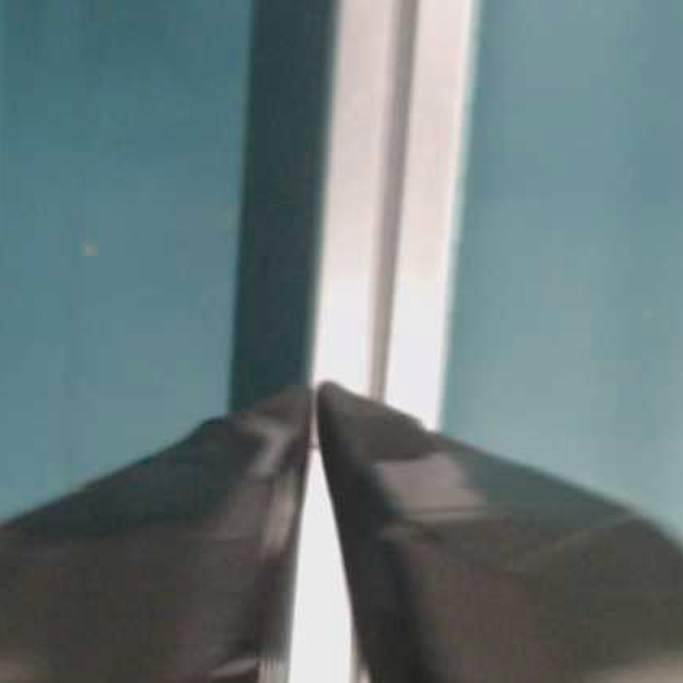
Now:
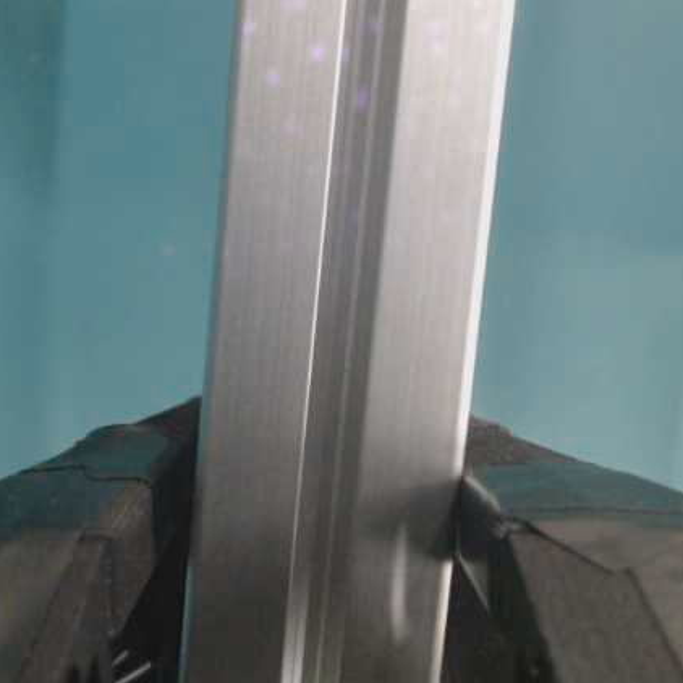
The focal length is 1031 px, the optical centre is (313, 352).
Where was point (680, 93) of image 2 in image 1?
out of view
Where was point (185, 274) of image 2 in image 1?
[99, 210]
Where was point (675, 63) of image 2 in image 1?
out of view
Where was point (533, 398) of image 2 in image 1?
[682, 396]
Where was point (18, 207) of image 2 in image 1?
out of view
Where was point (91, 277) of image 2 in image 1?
out of view
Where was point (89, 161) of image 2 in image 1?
out of view
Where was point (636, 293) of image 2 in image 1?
out of view
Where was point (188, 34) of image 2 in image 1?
out of view
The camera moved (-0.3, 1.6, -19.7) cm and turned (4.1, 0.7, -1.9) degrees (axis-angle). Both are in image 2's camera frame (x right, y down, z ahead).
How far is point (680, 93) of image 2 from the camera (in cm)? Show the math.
Match in image 1: out of view, so can't triangulate
Depth by eye ≈ 49.0 cm
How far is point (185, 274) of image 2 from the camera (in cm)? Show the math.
Match in image 1: (99, 210)
Lens distortion: small
Without the rotation = (99, 210) rotated by (-4.1, -0.7, 1.9) degrees = (91, 277)
Disparity in x = 91 - 185 = -94 px
Pixels from centre = 91 - 313 = -222 px
Depth = (focal length · move right - pixels from centre · move ahead) / disparity = (1031 · (-0.3) - (-222) · (-19.7)) / (-94) = (-309.3 - 4373.4) / (-94) = -4682.7 / (-94) = 49.8 cm
